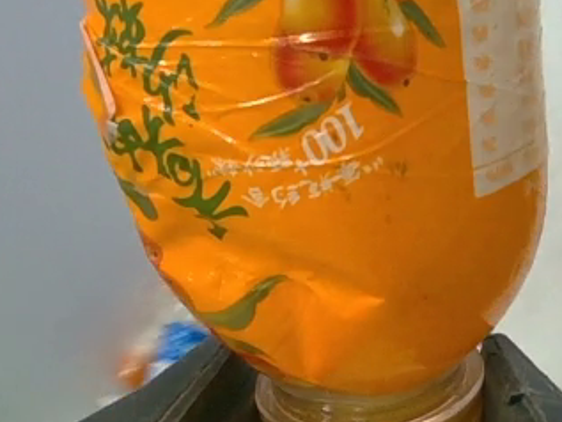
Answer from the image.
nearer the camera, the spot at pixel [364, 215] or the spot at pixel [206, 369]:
The spot at pixel [364, 215]
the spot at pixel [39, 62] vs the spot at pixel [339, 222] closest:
The spot at pixel [339, 222]
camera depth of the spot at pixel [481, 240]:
9.9 cm
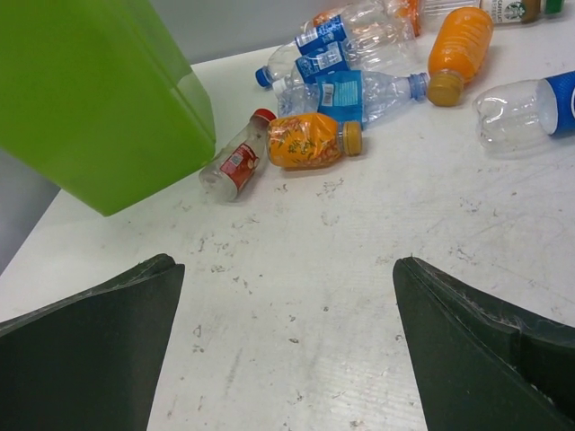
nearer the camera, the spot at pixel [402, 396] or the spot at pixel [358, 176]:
The spot at pixel [402, 396]
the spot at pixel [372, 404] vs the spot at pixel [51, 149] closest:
The spot at pixel [372, 404]
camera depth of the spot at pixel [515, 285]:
33.3 cm
